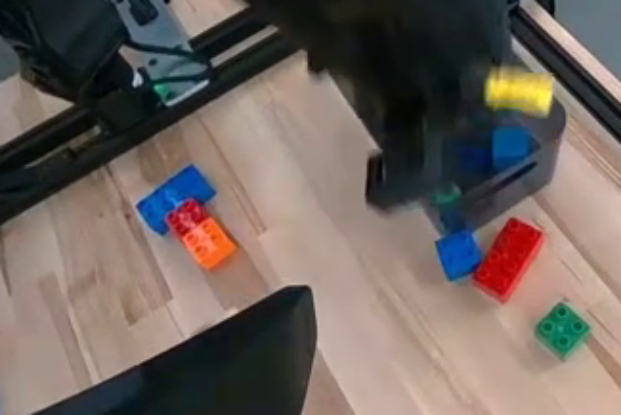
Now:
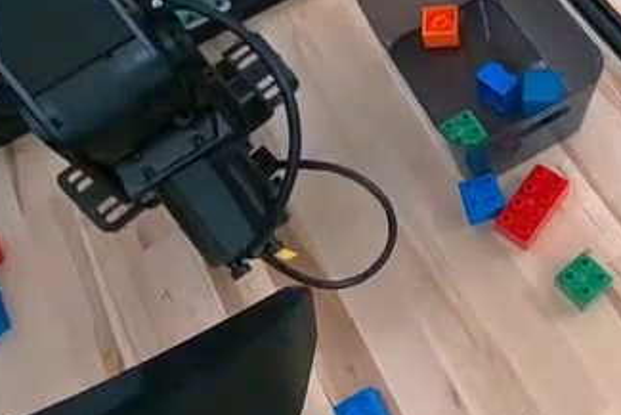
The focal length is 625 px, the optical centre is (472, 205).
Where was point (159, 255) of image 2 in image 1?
[147, 329]
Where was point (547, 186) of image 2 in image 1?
[521, 239]
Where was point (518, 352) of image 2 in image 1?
[502, 406]
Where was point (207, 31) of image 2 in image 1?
[187, 107]
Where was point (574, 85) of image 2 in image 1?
[542, 138]
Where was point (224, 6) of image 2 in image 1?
[203, 82]
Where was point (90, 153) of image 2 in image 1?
moved
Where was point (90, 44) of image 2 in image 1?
moved
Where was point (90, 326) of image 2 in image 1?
hidden
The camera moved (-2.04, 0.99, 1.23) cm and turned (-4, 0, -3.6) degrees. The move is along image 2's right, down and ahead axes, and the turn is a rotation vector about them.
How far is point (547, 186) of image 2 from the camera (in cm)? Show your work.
In image 1: (521, 239)
Lens distortion: small
Without the rotation = (521, 239) rotated by (4, 0, 3.6) degrees = (520, 198)
Parallax in x = 520 - 547 = -27 px
Pixels from centre = 520 - 472 = 48 px
Depth = (focal length * move right - pixels from centre * move ahead) / parallax = (625 * (-2.04) - 48 * 1.23) / (-27) = (-1275 - 59.04) / (-27) = -1334.04 / (-27) = 49.4 cm
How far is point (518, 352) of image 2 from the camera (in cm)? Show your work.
In image 1: (502, 406)
Lens distortion: small
Without the rotation = (502, 406) rotated by (4, 0, 3.6) degrees = (490, 360)
Parallax in x = 490 - 518 = -28 px
Pixels from centre = 490 - 472 = 18 px
Depth = (focal length * move right - pixels from centre * move ahead) / parallax = (625 * (-2.04) - 18 * 1.23) / (-28) = (-1275 - 22.14) / (-28) = -1297.14 / (-28) = 46.3 cm
